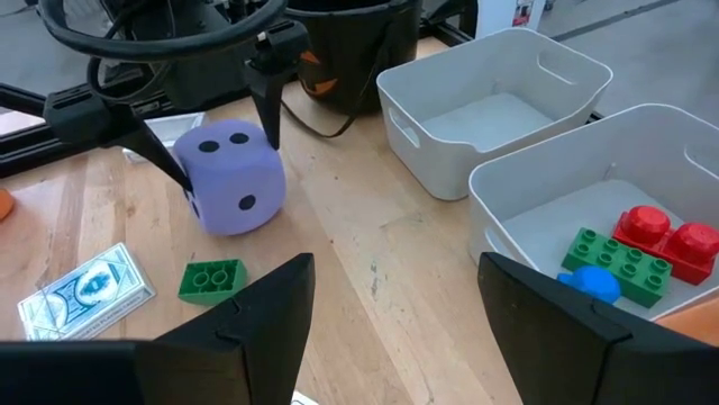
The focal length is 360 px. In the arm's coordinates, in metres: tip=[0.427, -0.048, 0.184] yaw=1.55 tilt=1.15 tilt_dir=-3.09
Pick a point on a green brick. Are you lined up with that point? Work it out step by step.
Green brick: at (640, 270)
Spot straight below the gripper: below the picture
Gap right in the picture ≈ 0.174 m
Gap up in the picture ≈ 0.089 m
Picture right, in the arm's axes = (cos(yaw), sin(yaw)) = (cos(1.55), sin(1.55)) = (0.021, 1.000)
Picture up, in the arm's axes = (-sin(yaw), cos(yaw)) = (-1.000, 0.021)
Move = gap right × picture right + gap up × picture up = 0.174 × (0.021, 1.000) + 0.089 × (-1.000, 0.021) = (-0.085, 0.176) m
Target = tip + move = (0.427, -0.048) + (-0.085, 0.176) = (0.342, 0.128) m
Length of the move = √((-0.085)² + 0.176²) = 0.195 m
Lined up (within 0.02 m)? 0.195 ≥ 0.02, so no
